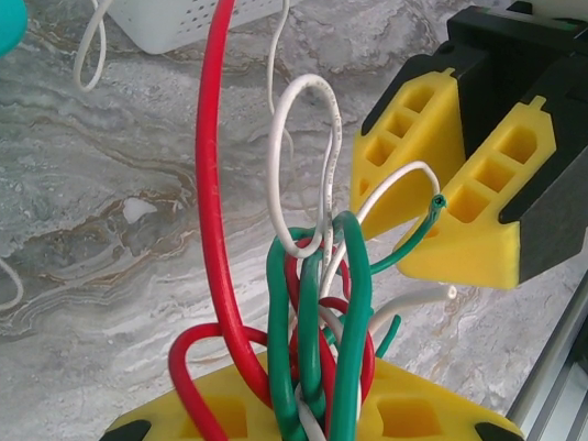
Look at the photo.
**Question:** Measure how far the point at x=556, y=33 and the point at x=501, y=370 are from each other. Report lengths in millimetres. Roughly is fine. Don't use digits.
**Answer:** Two hundred ninety-three millimetres

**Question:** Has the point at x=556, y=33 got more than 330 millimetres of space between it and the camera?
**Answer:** No

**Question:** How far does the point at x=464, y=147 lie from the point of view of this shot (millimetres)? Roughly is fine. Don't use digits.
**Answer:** One hundred sixty-six millimetres

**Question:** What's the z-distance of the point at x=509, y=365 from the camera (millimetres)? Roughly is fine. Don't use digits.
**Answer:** Three hundred fifty-three millimetres

